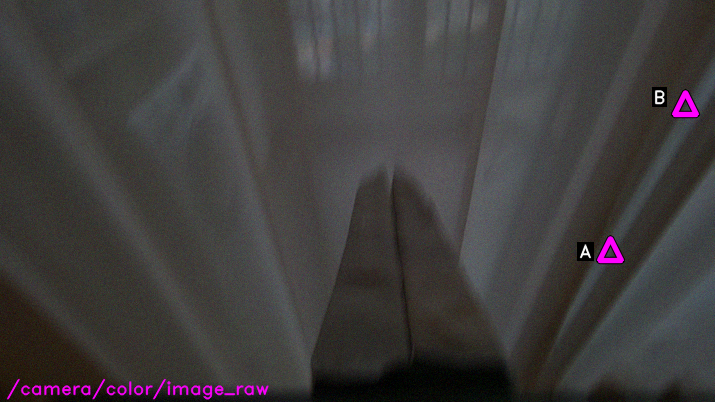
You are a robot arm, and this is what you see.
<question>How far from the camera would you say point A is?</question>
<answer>52.9 cm.</answer>
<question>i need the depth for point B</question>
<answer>38.9 cm.</answer>
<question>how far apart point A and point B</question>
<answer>22.3 cm.</answer>
